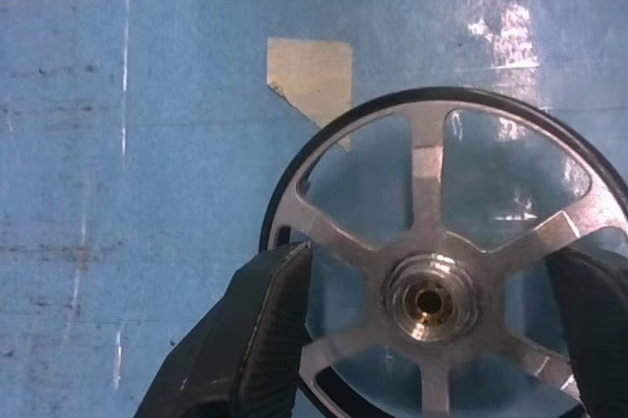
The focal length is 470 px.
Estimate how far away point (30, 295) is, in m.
0.15
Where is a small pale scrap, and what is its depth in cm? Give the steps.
Location: (307, 71)
Edge pixels: (267, 80), (351, 85)
Size in pixels = sqrt((351 - 267)^2 + (85 - 80)^2) = 84 px
True size: about 2.4 cm
Distance = focal length * true size / size in pixels = 470 * 2.4 / 84 = 13.4 cm
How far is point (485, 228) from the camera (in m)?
0.12
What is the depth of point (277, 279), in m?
0.08
